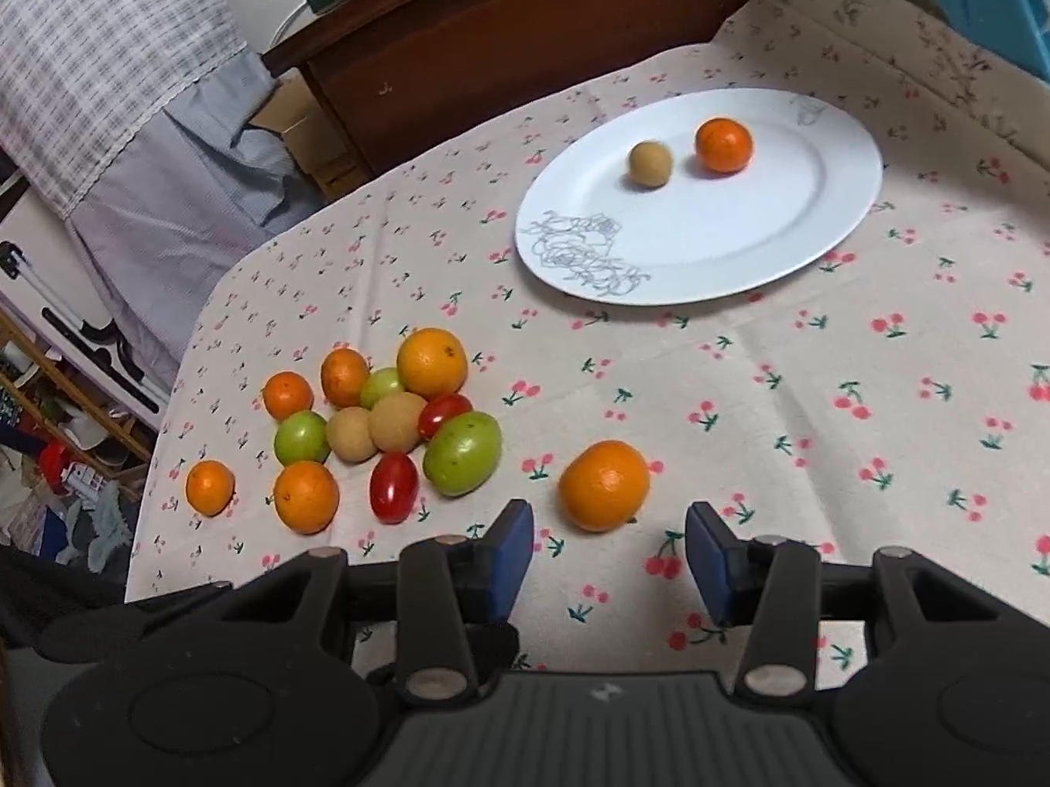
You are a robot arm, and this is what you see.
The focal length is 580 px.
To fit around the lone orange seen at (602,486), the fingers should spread 3.3 centimeters.
